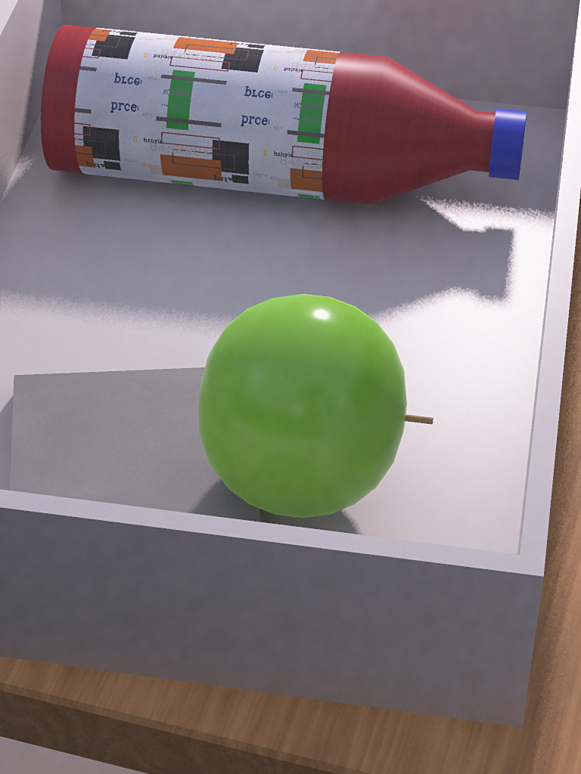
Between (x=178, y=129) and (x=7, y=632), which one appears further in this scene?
(x=178, y=129)

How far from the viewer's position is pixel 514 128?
867 mm

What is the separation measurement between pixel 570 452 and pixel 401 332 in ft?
0.30

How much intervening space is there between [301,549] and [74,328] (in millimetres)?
224

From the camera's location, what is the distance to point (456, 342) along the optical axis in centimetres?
83.2

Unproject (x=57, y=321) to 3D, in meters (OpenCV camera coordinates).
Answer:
(-0.096, -0.027, 0.838)

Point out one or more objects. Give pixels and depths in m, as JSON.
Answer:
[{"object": "bottle", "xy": [260, 118], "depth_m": 0.861}]

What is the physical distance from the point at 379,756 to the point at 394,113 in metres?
0.30

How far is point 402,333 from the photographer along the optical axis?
0.83 meters

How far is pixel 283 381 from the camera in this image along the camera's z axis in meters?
0.69

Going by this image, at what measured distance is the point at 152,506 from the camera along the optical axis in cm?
74.6

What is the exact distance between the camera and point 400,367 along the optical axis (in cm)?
72.4

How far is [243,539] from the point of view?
64.8cm

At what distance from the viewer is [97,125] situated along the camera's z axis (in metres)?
0.87

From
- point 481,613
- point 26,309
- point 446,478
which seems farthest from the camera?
point 26,309

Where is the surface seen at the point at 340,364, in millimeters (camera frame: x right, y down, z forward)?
(17, -8, 699)

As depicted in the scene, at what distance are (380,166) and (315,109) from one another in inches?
1.45

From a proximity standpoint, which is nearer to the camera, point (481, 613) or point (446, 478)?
point (481, 613)
